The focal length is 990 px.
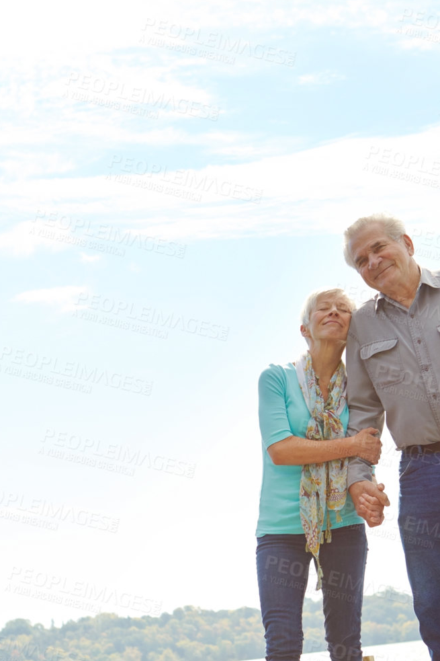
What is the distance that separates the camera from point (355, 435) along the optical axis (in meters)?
4.09

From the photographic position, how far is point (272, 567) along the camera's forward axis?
407 centimetres

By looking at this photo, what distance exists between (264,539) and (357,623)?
52 centimetres

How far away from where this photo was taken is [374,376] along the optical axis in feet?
13.5

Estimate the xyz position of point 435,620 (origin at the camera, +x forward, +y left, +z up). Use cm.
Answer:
(389, -86, -116)

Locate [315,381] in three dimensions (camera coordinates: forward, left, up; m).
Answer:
(4.31, -0.42, -0.22)

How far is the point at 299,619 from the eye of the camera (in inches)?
160

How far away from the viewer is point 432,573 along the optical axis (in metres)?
3.90

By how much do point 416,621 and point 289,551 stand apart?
0.63 meters

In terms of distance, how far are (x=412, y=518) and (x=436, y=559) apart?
0.18 meters

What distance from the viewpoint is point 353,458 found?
13.4ft

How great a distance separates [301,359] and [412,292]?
1.89 ft

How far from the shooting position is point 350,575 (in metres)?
4.04

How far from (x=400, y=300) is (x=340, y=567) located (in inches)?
44.7

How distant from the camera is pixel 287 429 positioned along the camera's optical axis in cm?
415

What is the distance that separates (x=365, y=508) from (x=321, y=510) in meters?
0.19

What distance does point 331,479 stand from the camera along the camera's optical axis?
4035 millimetres

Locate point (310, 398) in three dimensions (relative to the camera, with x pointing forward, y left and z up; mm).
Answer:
(4262, -390, -294)
